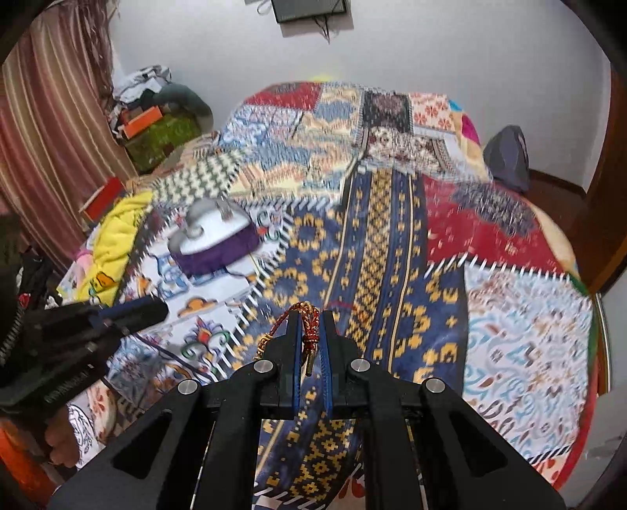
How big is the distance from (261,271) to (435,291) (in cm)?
16.1

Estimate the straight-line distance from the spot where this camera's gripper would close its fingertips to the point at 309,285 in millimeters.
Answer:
95

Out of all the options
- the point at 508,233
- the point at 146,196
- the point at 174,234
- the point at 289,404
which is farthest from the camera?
the point at 146,196

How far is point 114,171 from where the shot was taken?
1333 mm

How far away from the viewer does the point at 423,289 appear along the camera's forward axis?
0.553 feet

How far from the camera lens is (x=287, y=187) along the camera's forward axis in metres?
0.289

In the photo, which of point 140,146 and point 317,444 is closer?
point 317,444

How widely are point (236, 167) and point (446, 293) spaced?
33.2 centimetres

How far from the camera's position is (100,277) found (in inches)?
15.98

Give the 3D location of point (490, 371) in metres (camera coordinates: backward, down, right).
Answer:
(-0.104, 0.068, 0.113)

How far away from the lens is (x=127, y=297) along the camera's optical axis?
0.242m

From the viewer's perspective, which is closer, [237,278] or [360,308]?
[360,308]

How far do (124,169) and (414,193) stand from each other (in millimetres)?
2010

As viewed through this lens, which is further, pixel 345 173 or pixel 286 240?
pixel 345 173

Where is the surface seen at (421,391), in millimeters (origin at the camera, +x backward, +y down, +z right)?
(-64, 43, 38)

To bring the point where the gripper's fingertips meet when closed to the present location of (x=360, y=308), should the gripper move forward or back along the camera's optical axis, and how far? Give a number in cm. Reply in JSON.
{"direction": "forward", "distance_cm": 7.3}

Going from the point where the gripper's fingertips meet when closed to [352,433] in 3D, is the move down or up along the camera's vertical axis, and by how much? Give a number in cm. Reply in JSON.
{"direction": "down", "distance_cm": 7.9}

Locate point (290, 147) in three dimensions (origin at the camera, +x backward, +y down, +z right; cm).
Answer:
(-37.2, -18.6, -2.6)

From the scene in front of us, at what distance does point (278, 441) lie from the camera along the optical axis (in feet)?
0.414

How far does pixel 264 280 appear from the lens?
0.231m

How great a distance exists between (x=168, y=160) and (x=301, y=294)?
4.049ft

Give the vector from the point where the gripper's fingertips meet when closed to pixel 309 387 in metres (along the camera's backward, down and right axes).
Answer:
(-0.032, 0.058, 0.002)

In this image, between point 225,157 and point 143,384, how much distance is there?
364 millimetres

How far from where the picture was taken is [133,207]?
0.503m

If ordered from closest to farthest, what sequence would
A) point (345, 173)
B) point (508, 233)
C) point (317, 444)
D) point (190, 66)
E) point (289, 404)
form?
1. point (289, 404)
2. point (317, 444)
3. point (508, 233)
4. point (345, 173)
5. point (190, 66)

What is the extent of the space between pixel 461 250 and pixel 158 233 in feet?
1.257

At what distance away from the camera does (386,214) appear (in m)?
0.249
